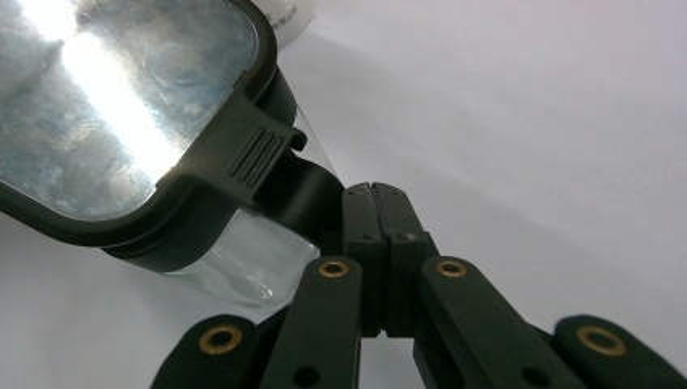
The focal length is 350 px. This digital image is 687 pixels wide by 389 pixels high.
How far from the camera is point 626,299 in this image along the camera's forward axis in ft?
0.408

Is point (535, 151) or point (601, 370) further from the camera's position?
point (535, 151)

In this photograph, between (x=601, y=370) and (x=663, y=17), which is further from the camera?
(x=663, y=17)

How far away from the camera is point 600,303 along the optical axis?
0.413 feet

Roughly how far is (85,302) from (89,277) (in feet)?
0.046

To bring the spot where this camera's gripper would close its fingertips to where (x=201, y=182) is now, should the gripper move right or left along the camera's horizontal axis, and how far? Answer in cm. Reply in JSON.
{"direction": "left", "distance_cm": 4.4}

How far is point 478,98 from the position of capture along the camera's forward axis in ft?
0.604

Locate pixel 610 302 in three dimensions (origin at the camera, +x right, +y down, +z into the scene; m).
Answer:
(0.096, 0.039, 0.125)

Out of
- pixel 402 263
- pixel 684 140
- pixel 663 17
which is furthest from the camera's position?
pixel 663 17

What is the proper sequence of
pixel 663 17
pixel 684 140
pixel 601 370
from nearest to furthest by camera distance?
pixel 601 370
pixel 684 140
pixel 663 17

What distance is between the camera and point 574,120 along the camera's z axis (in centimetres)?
16.3

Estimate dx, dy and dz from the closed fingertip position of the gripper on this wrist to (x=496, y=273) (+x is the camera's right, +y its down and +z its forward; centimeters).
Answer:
(5.3, 2.5, 2.8)

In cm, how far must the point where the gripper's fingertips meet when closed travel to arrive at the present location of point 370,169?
7.1

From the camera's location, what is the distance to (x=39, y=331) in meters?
0.189

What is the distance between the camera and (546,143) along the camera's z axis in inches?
6.35

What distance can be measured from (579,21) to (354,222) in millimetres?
193

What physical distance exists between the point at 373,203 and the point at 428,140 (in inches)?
3.88

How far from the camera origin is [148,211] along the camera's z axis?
0.087 m

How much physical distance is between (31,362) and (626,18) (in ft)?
1.168

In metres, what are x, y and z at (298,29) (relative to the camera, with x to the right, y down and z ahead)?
(-0.031, -0.116, 0.248)

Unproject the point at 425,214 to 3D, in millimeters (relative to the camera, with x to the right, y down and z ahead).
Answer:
(38, 9, 161)

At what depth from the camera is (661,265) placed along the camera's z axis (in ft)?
0.414

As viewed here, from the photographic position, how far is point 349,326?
2.18 inches

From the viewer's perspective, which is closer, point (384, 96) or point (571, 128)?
point (571, 128)

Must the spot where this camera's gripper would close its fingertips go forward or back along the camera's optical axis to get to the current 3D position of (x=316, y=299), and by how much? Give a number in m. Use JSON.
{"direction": "back", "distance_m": 0.051}

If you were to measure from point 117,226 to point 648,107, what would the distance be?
0.688 feet

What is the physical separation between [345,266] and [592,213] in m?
0.122
